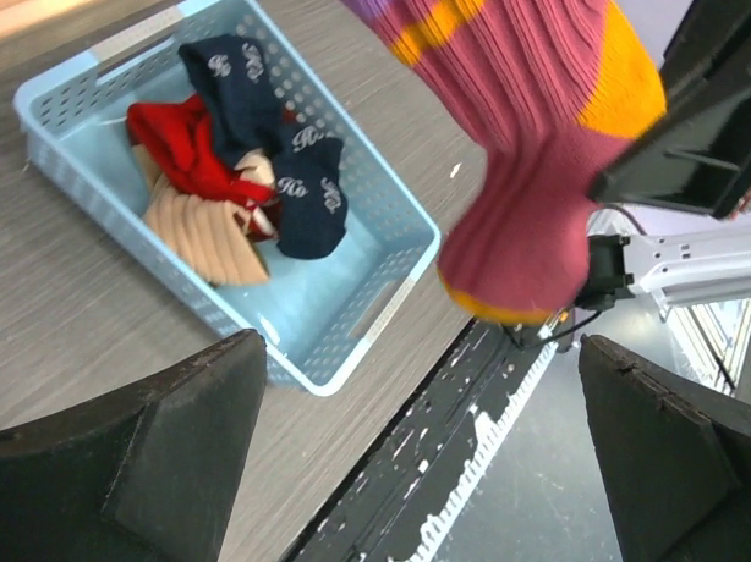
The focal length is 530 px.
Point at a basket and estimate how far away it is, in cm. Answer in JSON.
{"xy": [323, 308], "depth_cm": 52.0}
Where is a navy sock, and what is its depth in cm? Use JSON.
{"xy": [225, 64], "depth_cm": 39.6}
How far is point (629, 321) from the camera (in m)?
0.890
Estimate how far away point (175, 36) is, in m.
0.415
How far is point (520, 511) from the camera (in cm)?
64.2
